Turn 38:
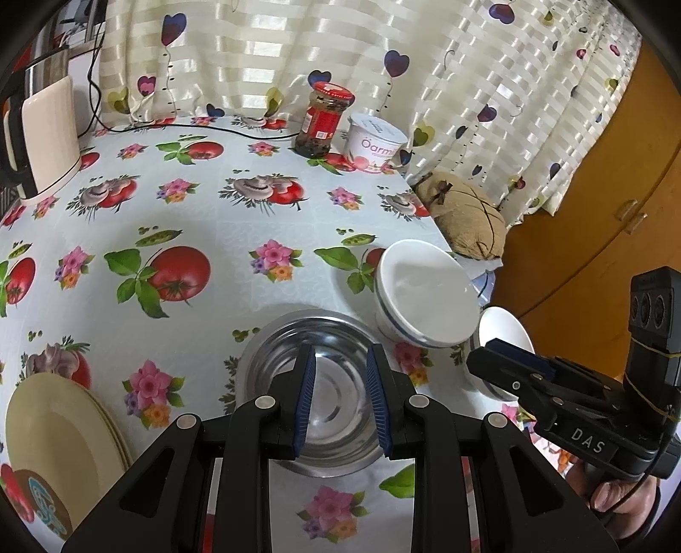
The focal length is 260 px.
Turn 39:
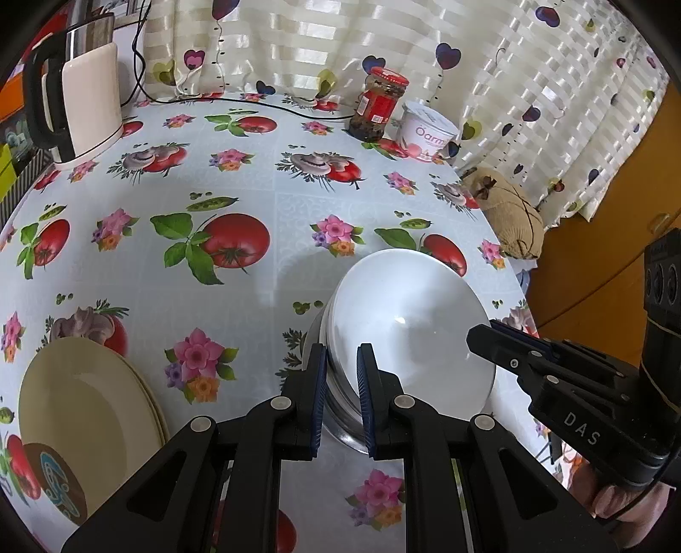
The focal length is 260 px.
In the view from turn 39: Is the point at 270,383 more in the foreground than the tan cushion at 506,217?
Yes.

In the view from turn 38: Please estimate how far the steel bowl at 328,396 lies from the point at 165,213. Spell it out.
Eleven inches.

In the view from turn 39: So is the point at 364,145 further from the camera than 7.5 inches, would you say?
Yes.

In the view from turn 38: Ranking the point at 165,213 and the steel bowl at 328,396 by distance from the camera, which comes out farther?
The point at 165,213.

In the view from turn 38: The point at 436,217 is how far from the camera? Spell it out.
Twenty-five inches.

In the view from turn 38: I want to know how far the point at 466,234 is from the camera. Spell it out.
Twenty-three inches.

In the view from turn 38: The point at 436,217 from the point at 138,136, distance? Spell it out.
Twenty-eight inches.

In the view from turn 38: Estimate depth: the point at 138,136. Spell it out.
Thirteen inches.

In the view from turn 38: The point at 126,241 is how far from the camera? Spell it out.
Nine inches.

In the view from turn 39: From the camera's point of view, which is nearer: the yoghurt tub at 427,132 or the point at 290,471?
The point at 290,471.

